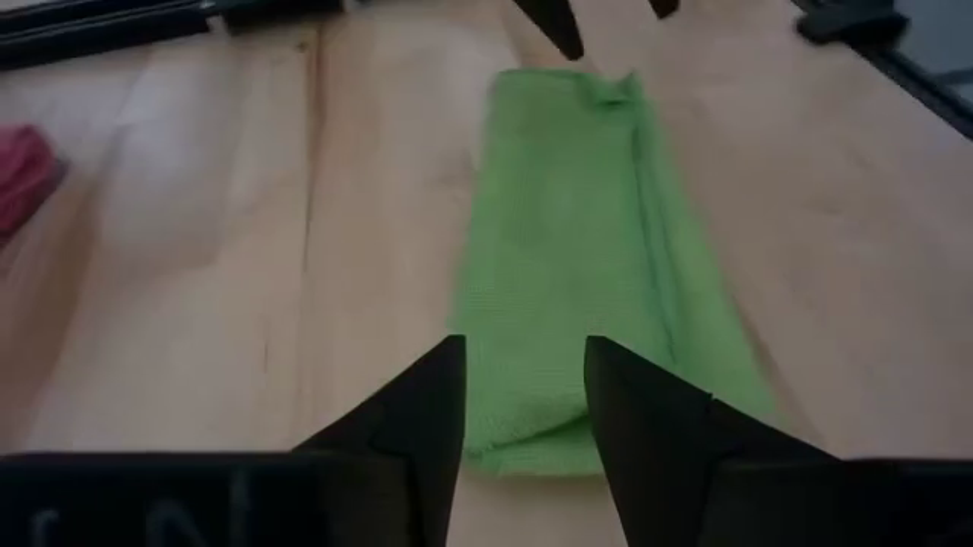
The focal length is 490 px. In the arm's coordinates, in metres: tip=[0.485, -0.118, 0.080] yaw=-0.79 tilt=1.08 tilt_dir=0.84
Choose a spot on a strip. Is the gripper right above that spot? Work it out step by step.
Strip: pixel (532, 442)
Going straight down, the gripper lands at: (548, 488)
Error right in the image ≈ -0.004 m
Error up in the image ≈ 0.013 m
Image right, in the arm's axes = (cos(yaw), sin(yaw)) = (cos(-0.79), sin(-0.79)) = (0.704, -0.710)
Image up, in the arm's axes = (-sin(yaw), cos(yaw)) = (0.710, 0.704)
Move = error right × image right + error up × image up = -0.004 × (0.704, -0.710) + 0.013 × (0.710, 0.704) = (0.006, 0.012) m
Target = tip + move = (0.485, -0.118) + (0.006, 0.012) = (0.491, -0.106) m
Length of the move = √(0.006² + 0.012²) = 0.013 m
Lined up (within 0.02 m)? 0.013 < 0.02, so yes
